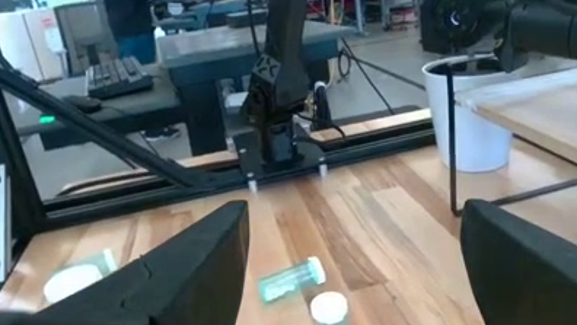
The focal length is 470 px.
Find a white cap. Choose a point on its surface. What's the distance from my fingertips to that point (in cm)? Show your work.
Where the fingertips would meet: at (358, 220), depth ~ 10.9 cm
White cap: at (328, 305), depth ~ 34.4 cm
Forward = object depth - fingertip depth = 34.4 - 10.9 = 23.5 cm
Right of the fingertips ~ 0.1 cm
Down from the fingertips ~ 10.3 cm
Total distance = sqrt(forward**2 + right**2 + down**2) = sqrt(23.5**2 + 0.1**2 + 10.3**2) = 25.7 cm
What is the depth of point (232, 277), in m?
0.089
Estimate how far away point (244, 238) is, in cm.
9.6
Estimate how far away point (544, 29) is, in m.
0.373
